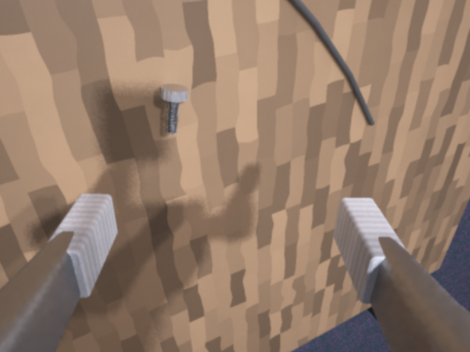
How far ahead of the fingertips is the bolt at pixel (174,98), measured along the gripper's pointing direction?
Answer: 6.7 centimetres
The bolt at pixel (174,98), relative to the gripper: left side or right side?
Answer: Left
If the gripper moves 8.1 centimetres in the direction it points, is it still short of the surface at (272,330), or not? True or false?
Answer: True
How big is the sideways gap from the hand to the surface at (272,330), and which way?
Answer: 5.1 centimetres to the right
